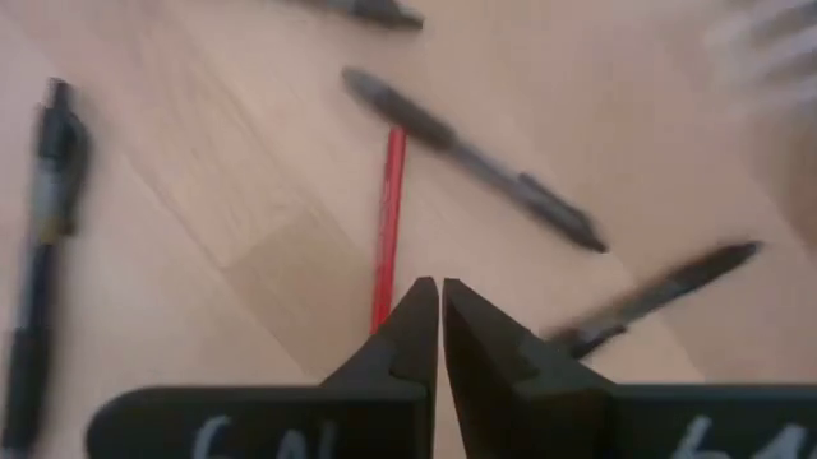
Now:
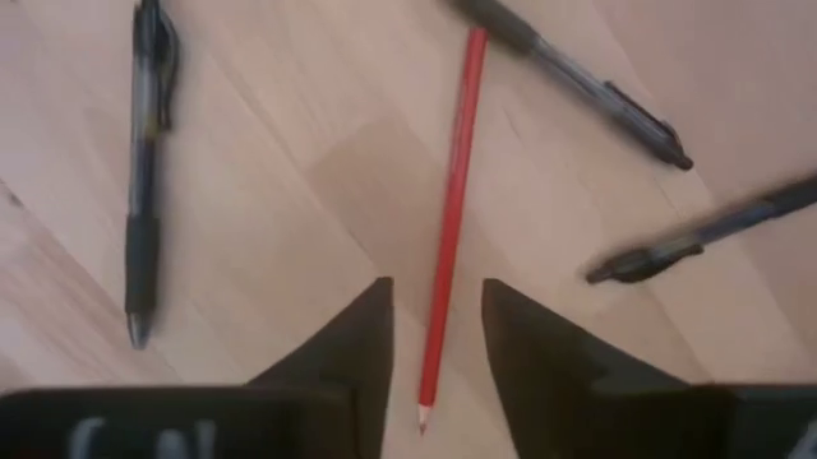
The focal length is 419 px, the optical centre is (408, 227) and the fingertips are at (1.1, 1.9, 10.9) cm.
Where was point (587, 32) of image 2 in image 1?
[500, 129]
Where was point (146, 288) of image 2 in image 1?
[28, 414]
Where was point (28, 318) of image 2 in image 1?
out of view
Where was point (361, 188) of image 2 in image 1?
[284, 283]
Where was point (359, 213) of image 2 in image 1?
[281, 310]
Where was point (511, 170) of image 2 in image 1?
[437, 261]
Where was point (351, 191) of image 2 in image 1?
[273, 287]
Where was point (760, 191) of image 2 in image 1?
[669, 269]
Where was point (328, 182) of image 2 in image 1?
[248, 278]
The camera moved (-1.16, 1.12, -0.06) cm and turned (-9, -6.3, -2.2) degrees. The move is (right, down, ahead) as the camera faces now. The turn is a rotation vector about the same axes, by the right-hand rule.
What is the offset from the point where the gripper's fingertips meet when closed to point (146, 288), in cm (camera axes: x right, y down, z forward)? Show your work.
In image 1: (28, 414)
Lens distortion: small
With the camera's turn undone = (28, 414) rotated by (9, 6.3, 2.2) degrees = (116, 316)
Shift in x = 116 - 146 = -30 px
Pixels from centre = 116 - 408 = -292 px
Depth = (focal length * move right - pixels from centre * move ahead) / shift = (419 * (-1.16) - (-292) * (-0.06)) / (-30) = (-486.04 - 17.52) / (-30) = -503.56 / (-30) = 16.8 cm
Right of the camera = (x - centre x) * depth / focal length = (146 - 408) * 16.8 / 419 = -10.5 cm
Down from the camera = (y - centre y) * depth / focal length = (288 - 227) * 16.8 / 419 = 2.4 cm
From the fingertips = (right, down, depth) - fingertips = (-10.5, 2.4, 16.8) - (1.1, 1.9, 10.9) = (-11.6, 0.5, 5.9) cm
Would the fingertips close on that exact spot? no
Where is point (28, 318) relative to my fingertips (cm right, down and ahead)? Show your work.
In image 1: out of view, so can't triangulate
Depth by eye ≈ 16.9 cm
Right of the camera ≈ -15.5 cm
Down from the camera ≈ 3.7 cm
From the fingertips = (right, down, depth) - fingertips = (-15.5, 3.7, 16.9) - (1.1, 1.9, 10.9) = (-16.6, 1.8, 6.0) cm
Would the fingertips close on that exact spot? no
